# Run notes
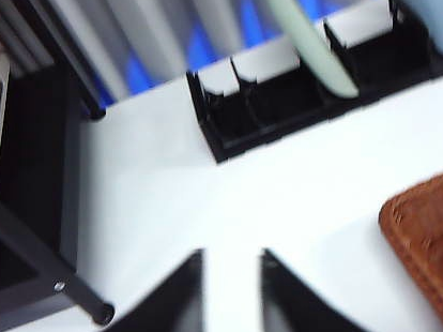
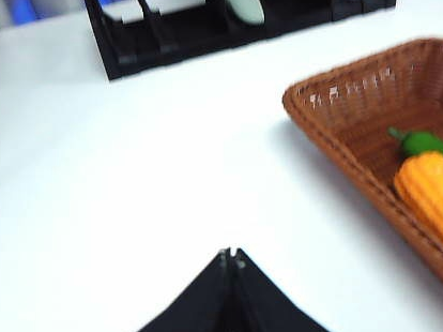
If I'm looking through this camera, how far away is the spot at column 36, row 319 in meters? 0.378 meters
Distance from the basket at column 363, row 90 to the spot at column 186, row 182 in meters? 0.198 meters
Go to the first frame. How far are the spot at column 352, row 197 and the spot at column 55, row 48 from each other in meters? 0.485 meters
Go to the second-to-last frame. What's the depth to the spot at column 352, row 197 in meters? 0.576 meters
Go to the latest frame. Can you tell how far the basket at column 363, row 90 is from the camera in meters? 0.483 meters
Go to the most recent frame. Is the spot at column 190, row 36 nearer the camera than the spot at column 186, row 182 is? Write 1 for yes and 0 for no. 0
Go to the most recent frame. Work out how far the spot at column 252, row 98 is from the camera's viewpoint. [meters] 0.561 meters
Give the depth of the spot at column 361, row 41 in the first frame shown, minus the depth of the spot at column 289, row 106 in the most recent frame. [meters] 0.297 meters
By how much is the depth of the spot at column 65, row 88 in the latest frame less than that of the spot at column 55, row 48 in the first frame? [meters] 0.119 meters
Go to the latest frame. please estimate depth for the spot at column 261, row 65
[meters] 0.609 meters
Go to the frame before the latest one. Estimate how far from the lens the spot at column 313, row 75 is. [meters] 0.640 meters
